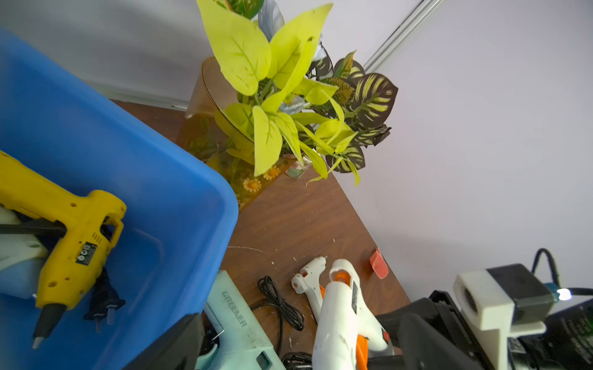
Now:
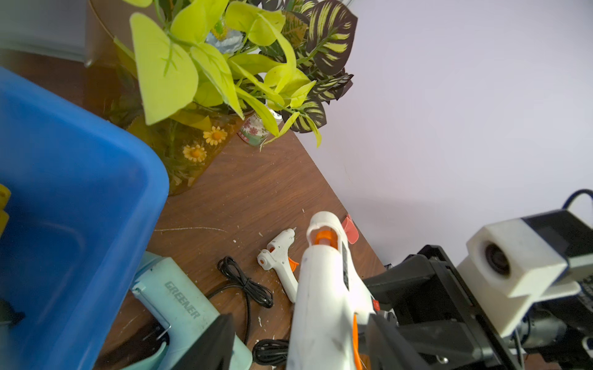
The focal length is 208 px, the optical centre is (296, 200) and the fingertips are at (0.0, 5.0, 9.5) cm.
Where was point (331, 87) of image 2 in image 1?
[371, 136]
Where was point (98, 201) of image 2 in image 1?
[181, 220]
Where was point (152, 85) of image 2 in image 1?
[260, 152]
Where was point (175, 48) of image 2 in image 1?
[270, 123]
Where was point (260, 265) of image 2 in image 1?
[293, 288]
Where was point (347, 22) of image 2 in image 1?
[389, 90]
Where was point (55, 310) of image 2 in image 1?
[142, 302]
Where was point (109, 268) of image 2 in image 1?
[199, 272]
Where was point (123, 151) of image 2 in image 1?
[209, 184]
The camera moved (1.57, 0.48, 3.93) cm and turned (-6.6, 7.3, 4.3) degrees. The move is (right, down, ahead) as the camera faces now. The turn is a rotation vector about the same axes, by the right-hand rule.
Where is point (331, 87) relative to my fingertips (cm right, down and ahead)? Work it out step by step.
Same point in image 1: (371, 136)
Lens distortion: small, but non-square pixels can throw off triangulation
Depth by eye ≈ 25.7 cm
Right of the camera ≈ 4.3 cm
Down from the camera ≈ -13.1 cm
From the fingertips = (right, down, depth) − fingertips = (4.3, -13.1, 25.7) − (0.0, 5.0, 9.5) = (4.3, -18.1, 16.2) cm
If I closed now, would that point be between the fingertips? no
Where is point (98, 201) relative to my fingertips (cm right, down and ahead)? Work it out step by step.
Same point in image 1: (181, 220)
Lens distortion: small
With the camera's turn undone = (181, 220) rotated by (6.6, -7.3, -4.3) degrees = (146, 207)
Disparity in x = 146 − 98 = 48 px
Pixels from centre = 146 − 296 = -150 px
Depth = (focal length × move right − pixels from centre × move ahead) / disparity = (208 × 1.57 − (-150) × 3.93) / 48 = (326.56 − (-589.5)) / 48 = 916.06 / 48 = 19.1 cm
Right of the camera = (x − centre x) × depth / focal length = (98 − 296) × 19.1 / 208 = -18.2 cm
Down from the camera = (y − centre y) × depth / focal length = (201 − 200) × 19.1 / 208 = 0.1 cm
From the fingertips = (right, down, depth) − fingertips = (-18.2, 0.1, 19.1) − (0.0, 5.0, 9.5) = (-18.2, -4.9, 9.6) cm
If I closed now, would that point be between the fingertips? no
